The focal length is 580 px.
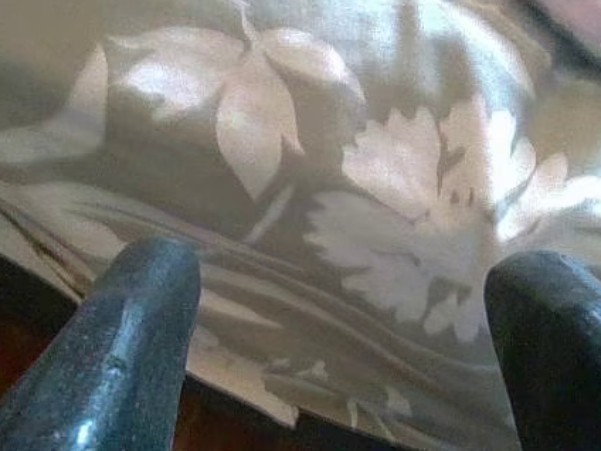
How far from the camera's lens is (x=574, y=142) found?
0.18 metres

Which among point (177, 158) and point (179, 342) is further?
point (177, 158)

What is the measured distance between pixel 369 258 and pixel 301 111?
58 mm

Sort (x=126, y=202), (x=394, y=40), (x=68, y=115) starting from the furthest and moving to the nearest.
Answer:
(x=126, y=202), (x=68, y=115), (x=394, y=40)

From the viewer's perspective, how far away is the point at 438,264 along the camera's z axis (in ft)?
0.64

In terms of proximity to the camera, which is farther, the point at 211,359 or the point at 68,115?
the point at 211,359

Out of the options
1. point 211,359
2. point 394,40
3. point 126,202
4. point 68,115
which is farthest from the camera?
point 211,359

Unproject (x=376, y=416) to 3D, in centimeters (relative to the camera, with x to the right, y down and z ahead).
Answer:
(4.2, 10.6, 31.3)

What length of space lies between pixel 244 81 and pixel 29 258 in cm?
18.4

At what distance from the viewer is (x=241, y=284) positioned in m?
0.25

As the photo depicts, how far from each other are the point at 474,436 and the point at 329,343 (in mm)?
97

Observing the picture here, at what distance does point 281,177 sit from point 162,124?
0.145 feet

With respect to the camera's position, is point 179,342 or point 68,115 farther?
point 68,115

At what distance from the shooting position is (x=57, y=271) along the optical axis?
30.1 cm

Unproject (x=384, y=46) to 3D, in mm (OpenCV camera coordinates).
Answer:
(27, -56, 183)

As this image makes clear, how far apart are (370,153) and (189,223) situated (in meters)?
0.08

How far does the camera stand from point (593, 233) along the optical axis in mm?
180

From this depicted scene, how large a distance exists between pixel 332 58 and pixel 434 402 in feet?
0.58

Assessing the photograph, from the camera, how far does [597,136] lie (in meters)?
0.18

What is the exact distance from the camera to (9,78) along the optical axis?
202 mm

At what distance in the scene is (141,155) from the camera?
0.680 ft

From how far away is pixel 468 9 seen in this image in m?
0.18

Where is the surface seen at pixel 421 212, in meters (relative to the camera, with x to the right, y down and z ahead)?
(0.039, -0.004, 0.187)
